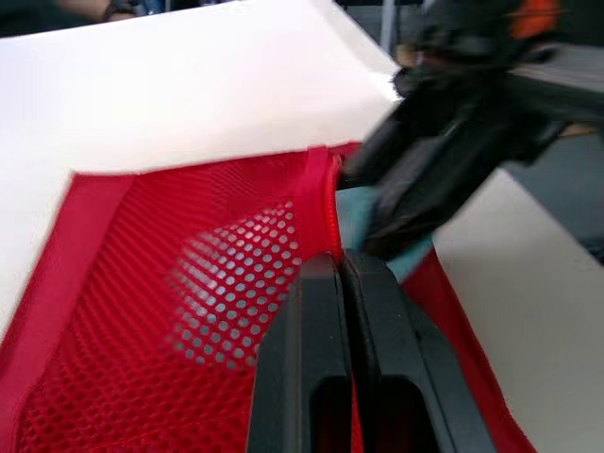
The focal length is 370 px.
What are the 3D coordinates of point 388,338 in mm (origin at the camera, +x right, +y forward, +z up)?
(14, 62, -18)

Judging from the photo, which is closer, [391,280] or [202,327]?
[391,280]

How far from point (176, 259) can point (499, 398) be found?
13.5 cm

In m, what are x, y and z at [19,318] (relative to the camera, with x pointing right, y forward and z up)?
(-0.121, 0.154, -0.038)

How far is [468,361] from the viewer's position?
0.444 feet

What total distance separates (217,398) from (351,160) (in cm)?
9.6

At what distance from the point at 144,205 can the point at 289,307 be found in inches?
5.69

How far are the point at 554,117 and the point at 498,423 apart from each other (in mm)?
97

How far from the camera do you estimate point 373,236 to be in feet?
0.39

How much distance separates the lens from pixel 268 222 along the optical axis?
6.56 inches

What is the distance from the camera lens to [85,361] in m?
0.13

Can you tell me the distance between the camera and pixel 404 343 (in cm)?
6.1

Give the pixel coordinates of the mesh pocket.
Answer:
[218,284]

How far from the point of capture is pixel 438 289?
155mm

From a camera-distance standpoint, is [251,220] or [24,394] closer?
[24,394]

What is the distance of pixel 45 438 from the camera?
11.4 cm

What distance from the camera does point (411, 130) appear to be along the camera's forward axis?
143 millimetres

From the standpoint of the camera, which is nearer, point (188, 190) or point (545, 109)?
point (545, 109)
